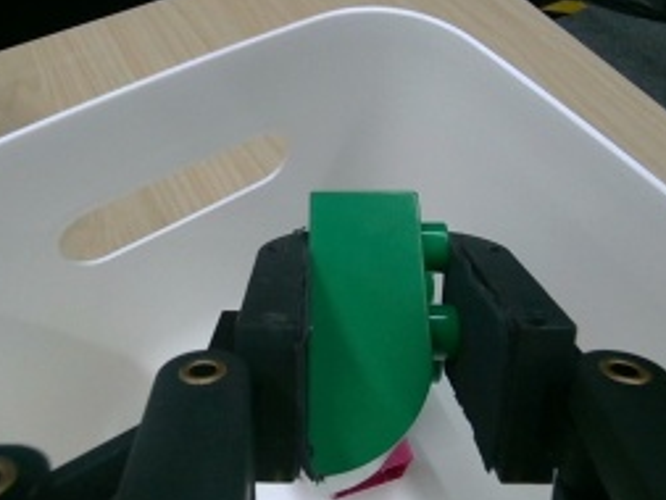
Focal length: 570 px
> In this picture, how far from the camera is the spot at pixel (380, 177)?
22.9 centimeters
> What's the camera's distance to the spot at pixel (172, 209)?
31.5 centimeters
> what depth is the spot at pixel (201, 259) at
22.4 centimeters
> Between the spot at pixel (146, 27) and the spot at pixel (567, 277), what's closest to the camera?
The spot at pixel (567, 277)
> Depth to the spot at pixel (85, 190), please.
16.8 centimeters
